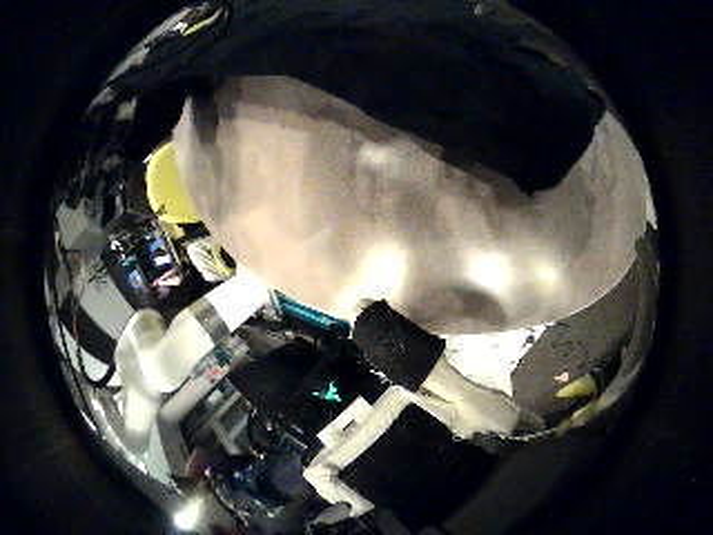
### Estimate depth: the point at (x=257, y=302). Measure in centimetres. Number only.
33.0

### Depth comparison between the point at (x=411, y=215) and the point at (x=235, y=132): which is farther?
point at (x=235, y=132)

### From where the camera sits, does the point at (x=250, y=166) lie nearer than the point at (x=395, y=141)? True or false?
False.

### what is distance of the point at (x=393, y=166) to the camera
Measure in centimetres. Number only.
9.1

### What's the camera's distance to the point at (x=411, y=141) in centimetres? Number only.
7.9

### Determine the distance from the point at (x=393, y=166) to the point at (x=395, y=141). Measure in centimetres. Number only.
1.5

